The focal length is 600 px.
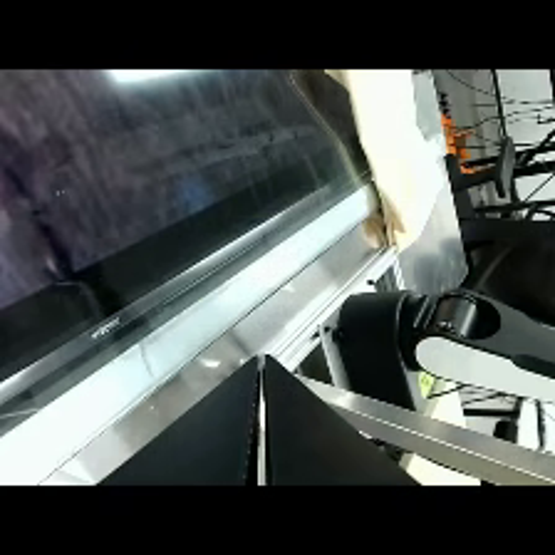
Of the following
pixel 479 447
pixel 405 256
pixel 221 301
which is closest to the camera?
pixel 479 447

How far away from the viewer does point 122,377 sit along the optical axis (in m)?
0.44

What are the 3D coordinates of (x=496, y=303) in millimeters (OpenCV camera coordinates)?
(243, 17, 607)

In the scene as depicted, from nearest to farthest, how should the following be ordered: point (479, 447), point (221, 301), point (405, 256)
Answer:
point (479, 447)
point (221, 301)
point (405, 256)

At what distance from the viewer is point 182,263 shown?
505mm

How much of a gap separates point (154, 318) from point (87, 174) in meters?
0.12

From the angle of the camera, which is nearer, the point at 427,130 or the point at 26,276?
the point at 26,276

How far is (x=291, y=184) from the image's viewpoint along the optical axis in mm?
662

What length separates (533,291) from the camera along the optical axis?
69.44 inches

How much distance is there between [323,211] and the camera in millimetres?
711

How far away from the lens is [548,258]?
1.71 m

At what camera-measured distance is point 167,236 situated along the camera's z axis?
492 millimetres

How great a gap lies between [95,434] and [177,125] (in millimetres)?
263

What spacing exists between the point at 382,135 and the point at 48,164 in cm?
49.9

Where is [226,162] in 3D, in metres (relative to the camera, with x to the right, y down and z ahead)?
(-0.031, -0.118, 0.564)

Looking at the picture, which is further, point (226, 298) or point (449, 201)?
point (449, 201)

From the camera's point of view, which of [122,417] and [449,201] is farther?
[449,201]

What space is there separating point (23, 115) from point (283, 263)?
1.023ft

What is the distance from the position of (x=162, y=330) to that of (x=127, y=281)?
0.05 m

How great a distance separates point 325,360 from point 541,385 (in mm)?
213

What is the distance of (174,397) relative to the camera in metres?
0.48

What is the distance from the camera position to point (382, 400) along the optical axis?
66.4 centimetres

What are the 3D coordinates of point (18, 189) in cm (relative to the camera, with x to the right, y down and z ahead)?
(-15.4, -6.2, 38.2)
